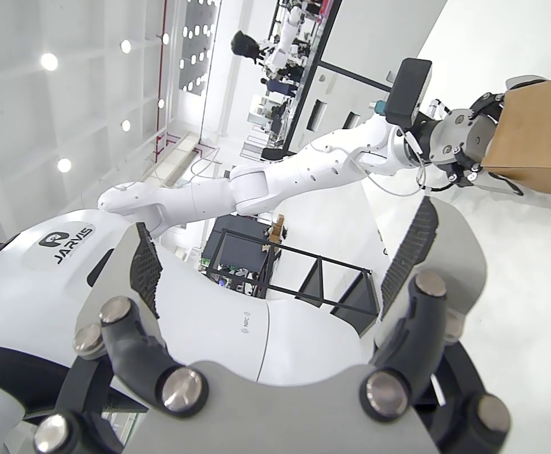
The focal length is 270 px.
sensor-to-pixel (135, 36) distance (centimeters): 481.8
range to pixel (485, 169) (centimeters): 25.6
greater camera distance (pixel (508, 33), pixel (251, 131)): pixel (251, 131)
